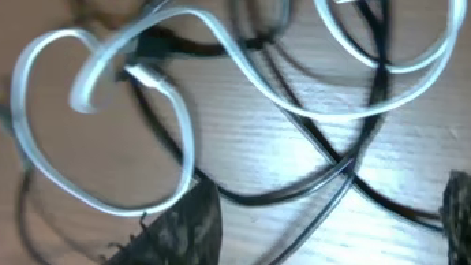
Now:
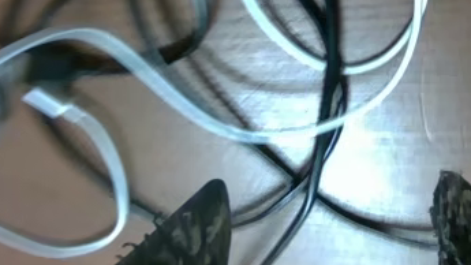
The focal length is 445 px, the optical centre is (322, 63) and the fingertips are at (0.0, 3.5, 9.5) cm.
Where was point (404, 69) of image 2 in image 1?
[439, 72]
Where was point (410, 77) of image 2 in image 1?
[442, 80]
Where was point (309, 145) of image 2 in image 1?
[353, 132]
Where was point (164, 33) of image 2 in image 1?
[249, 28]
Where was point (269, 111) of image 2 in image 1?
[325, 99]
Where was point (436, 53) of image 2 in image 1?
[464, 63]
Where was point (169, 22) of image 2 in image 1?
[254, 20]
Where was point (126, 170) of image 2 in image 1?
[195, 142]
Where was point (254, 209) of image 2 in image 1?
[298, 186]
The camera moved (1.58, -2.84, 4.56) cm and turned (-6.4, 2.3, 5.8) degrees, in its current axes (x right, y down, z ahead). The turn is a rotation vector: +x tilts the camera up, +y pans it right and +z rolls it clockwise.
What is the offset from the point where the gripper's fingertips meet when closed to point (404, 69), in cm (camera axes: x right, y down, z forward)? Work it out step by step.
Same point in image 1: (439, 72)
Lens distortion: small
With the camera's turn undone = (439, 72) rotated by (6.4, -2.3, -5.8) degrees = (418, 11)
Parallax in y = 11 − 69 = -58 px
Pixels from centre = 11 − 63 = -52 px
Depth = (focal length × move down − pixels from centre × move ahead) ÷ parallax = (445 × (-2.84) − (-52) × 4.56) ÷ (-58) = (-1263.8 − (-237.12)) ÷ (-58) = -1026.68 ÷ (-58) = 17.7 cm
Right of the camera = (x − centre x) × depth ÷ focal length = (404 − 322) × 17.7 ÷ 445 = 3.3 cm
Down from the camera = (y − centre y) × depth ÷ focal length = (69 − 63) × 17.7 ÷ 445 = 0.2 cm
Offset = (right, down, depth) − fingertips = (3.3, 0.2, 17.7) − (0.0, 3.5, 9.5) = (3.3, -3.3, 8.2) cm
Between the fingers? no
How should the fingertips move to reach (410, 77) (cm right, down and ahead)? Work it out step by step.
Same point in image 1: (442, 80)
Lens distortion: small
With the camera's turn undone = (442, 80) rotated by (6.4, -2.3, -5.8) degrees = (422, 19)
Parallax in y = 19 − 77 = -58 px
Pixels from centre = 19 − 63 = -44 px
Depth = (focal length × move down − pixels from centre × move ahead) ÷ parallax = (445 × (-2.84) − (-44) × 4.56) ÷ (-58) = (-1263.8 − (-200.64)) ÷ (-58) = -1063.16 ÷ (-58) = 18.3 cm
Right of the camera = (x − centre x) × depth ÷ focal length = (410 − 322) × 18.3 ÷ 445 = 3.6 cm
Down from the camera = (y − centre y) × depth ÷ focal length = (77 − 63) × 18.3 ÷ 445 = 0.6 cm
Offset = (right, down, depth) − fingertips = (3.6, 0.6, 18.3) − (0.0, 3.5, 9.5) = (3.6, -2.9, 8.8) cm
Between the fingers? no
